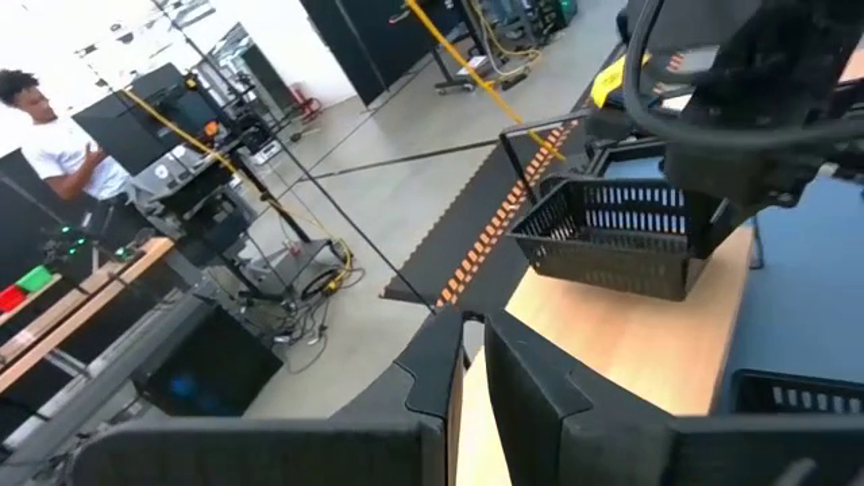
Is the gripper going to be short of the black basket at x=581, y=223 even after moving 6.3 inches in the direction it points? Yes.
Which side of the fingers is the black basket at x=581, y=223 on, and how far over in inches? 5.5 to the right
